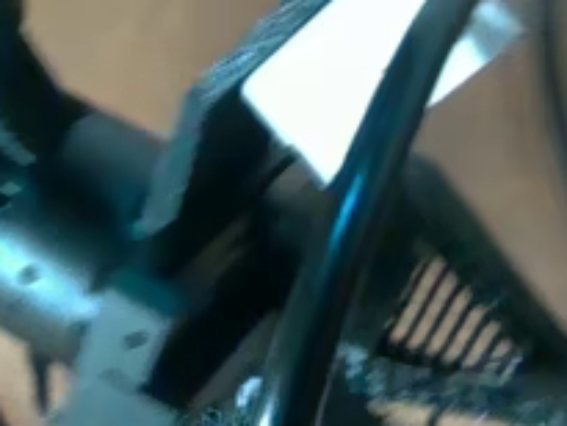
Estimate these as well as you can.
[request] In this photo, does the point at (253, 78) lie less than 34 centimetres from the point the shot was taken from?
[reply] yes
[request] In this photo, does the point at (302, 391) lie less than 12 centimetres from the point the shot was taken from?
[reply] yes
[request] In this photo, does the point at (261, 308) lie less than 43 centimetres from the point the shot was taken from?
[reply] yes
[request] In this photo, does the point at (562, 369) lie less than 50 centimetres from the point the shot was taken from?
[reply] yes
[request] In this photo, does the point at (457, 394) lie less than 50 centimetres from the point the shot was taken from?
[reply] yes
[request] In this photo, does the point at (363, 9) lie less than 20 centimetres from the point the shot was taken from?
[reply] yes
